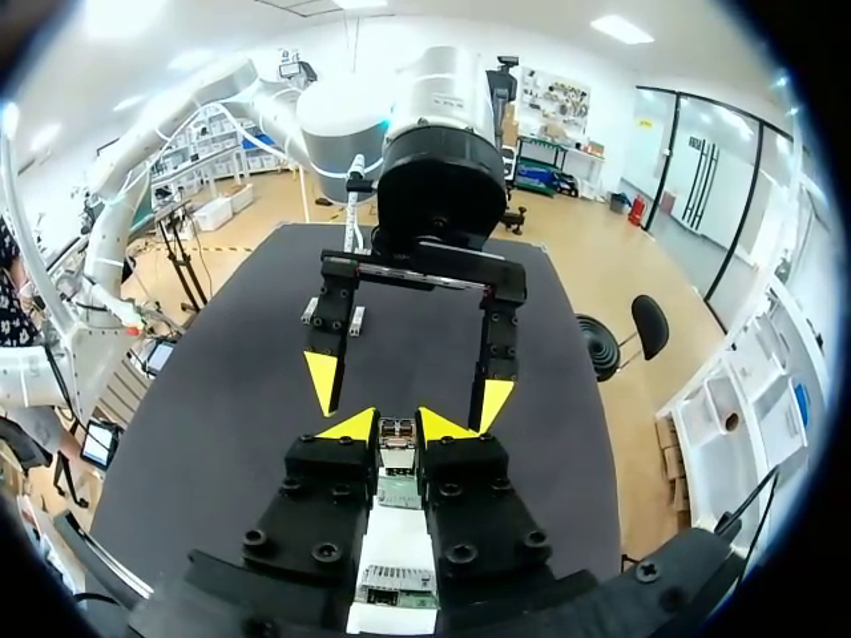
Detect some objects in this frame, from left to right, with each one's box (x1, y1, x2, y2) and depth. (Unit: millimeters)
white box: [194, 197, 233, 231]; 2378 mm
white box: [229, 183, 253, 214]; 2690 mm
cardboard box: [501, 104, 519, 148]; 2511 mm
cardboard box: [540, 124, 566, 141]; 2848 mm
red fire extinguisher: [628, 195, 646, 226]; 2735 mm

